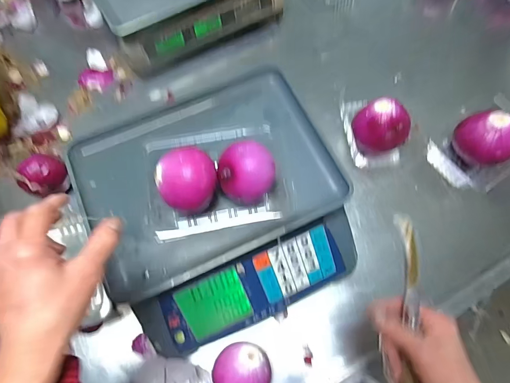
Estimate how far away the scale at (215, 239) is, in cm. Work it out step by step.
Opposite edges: (104, 281), (350, 186)
True size ≈ 38.3 cm
Apparent size = √((350 - 104)² + (281 - 186)²) = 264 px
Focal length ≈ 320 px
Depth = focal length × true size / apparent size = 320 × 38.3 / 264 = 46.4 cm
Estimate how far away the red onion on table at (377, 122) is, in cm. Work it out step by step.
Opposite edges: (351, 125), (411, 125)
True size ≈ 10.3 cm
Apparent size = 411 - 351 = 60 px
Depth = focal length × true size / apparent size = 320 × 10.3 / 60 = 54.9 cm
